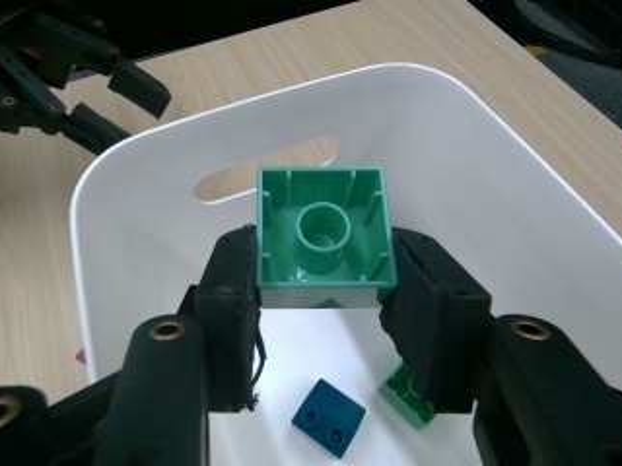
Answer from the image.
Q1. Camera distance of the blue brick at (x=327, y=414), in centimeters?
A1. Estimated at 22.8 centimeters.

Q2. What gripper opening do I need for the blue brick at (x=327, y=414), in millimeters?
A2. Best guess: 32 millimeters.

